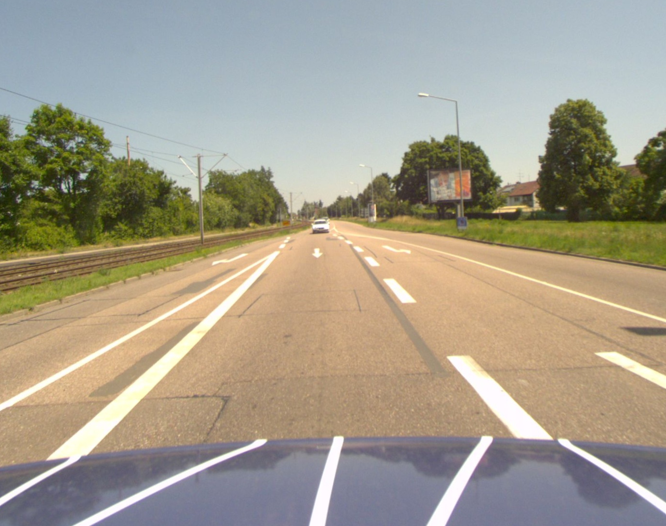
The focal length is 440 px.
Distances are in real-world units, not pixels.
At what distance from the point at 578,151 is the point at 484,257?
139ft

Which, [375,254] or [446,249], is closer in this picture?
[375,254]

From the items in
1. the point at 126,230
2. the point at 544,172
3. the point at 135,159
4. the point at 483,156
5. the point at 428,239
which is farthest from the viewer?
the point at 483,156

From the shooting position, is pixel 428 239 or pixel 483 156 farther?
pixel 483 156

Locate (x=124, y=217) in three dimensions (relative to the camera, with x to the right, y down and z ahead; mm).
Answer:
(-21149, -4691, 44571)

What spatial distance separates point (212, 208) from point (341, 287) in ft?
212

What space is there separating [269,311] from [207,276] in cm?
678

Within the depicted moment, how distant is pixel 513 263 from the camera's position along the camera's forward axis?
47.8ft

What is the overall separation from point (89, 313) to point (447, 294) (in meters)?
7.54

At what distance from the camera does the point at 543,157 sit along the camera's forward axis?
170 feet

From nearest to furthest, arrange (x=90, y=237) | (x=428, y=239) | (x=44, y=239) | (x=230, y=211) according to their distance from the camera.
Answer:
(x=428, y=239), (x=44, y=239), (x=90, y=237), (x=230, y=211)

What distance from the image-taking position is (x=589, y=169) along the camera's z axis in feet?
161

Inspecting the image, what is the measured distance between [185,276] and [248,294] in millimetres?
5301

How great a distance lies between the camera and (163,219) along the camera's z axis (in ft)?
168

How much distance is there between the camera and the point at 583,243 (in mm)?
16609

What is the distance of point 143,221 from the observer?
154 ft

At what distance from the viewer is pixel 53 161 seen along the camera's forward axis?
32662 millimetres

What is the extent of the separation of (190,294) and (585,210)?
191 feet

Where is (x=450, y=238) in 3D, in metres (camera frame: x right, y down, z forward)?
(8.03, -1.77, 29.88)

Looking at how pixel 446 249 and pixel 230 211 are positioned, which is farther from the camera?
pixel 230 211

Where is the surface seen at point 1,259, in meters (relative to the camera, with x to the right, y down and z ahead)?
(-20.29, -0.27, 27.23)

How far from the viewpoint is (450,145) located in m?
70.5

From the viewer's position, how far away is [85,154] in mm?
34323
